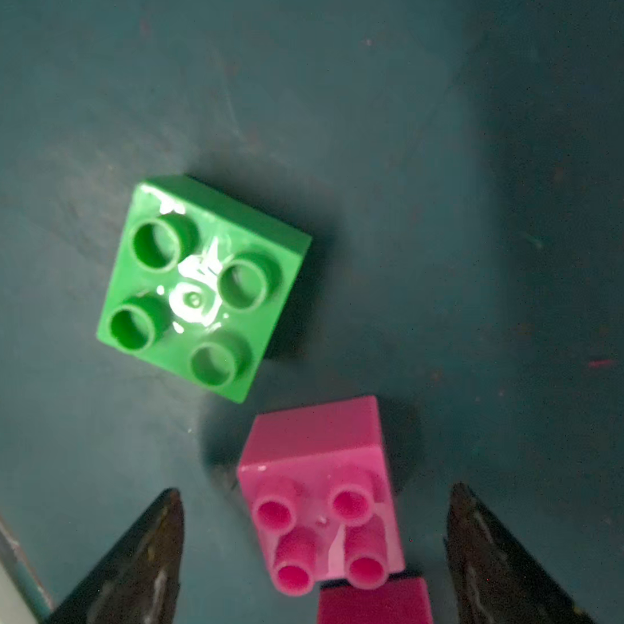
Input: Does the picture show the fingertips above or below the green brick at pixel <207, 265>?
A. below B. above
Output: A
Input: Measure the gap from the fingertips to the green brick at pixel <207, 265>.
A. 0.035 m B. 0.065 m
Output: B
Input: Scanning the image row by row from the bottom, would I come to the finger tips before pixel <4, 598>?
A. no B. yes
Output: A
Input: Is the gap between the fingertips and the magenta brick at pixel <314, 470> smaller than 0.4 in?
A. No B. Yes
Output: A
